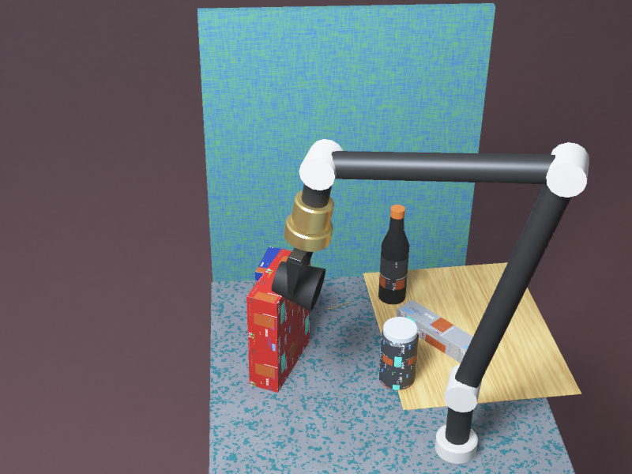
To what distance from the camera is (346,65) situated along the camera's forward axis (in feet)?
7.80

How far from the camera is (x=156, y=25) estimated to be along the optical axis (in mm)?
5674

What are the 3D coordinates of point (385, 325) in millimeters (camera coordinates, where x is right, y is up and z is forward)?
(133, -171, 1952)

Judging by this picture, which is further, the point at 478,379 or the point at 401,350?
the point at 401,350

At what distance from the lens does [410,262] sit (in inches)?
106.98

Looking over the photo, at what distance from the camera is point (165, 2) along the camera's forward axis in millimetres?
5955

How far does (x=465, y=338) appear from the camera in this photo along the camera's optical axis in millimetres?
2072

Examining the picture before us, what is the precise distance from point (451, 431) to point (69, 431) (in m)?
1.63

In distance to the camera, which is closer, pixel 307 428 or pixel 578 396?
pixel 307 428

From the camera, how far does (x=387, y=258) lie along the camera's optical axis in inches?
85.12

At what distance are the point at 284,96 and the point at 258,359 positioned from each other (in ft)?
2.38

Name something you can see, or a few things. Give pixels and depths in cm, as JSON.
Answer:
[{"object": "bottle", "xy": [394, 260], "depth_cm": 215.8}]

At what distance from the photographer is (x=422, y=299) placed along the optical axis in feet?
7.36

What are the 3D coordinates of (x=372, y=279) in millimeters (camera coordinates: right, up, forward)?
(128, -96, 2301)

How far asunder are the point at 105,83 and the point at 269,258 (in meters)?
3.25

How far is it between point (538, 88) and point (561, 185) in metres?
3.73

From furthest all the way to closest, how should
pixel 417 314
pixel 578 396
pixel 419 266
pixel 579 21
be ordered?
pixel 579 21, pixel 578 396, pixel 419 266, pixel 417 314

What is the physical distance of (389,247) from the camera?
7.046 ft
